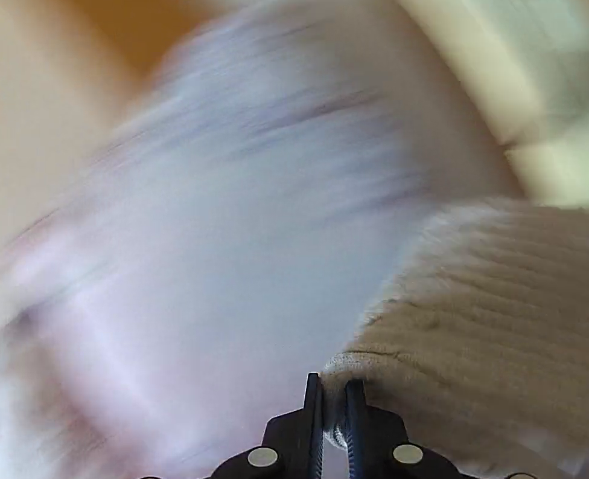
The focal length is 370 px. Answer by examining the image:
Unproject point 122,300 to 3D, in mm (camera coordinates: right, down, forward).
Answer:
(-170, 54, 333)

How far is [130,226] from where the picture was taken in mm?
328

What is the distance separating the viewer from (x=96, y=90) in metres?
0.353

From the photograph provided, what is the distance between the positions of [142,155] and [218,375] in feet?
0.697

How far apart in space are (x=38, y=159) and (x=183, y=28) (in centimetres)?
22.2

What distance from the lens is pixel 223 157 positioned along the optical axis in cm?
30.2

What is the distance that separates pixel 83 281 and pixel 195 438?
7.92 inches

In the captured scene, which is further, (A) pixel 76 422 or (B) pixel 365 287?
(A) pixel 76 422

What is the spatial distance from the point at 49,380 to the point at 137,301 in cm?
18.2

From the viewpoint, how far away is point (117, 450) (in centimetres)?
34.7

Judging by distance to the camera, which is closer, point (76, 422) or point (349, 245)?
point (349, 245)

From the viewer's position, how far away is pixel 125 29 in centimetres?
34.4

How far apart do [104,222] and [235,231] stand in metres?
0.145

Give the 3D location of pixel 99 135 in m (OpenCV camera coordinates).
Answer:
(-0.212, -0.118, 0.356)

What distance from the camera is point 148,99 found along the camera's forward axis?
0.322 m

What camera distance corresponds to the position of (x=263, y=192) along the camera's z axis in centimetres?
29.5

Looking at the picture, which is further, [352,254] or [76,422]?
[76,422]

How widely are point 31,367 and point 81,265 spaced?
161 mm

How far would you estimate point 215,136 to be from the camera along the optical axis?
305mm

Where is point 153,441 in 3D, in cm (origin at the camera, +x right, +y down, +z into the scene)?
(-16.3, 21.5, 34.6)

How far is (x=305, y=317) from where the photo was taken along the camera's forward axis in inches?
11.82
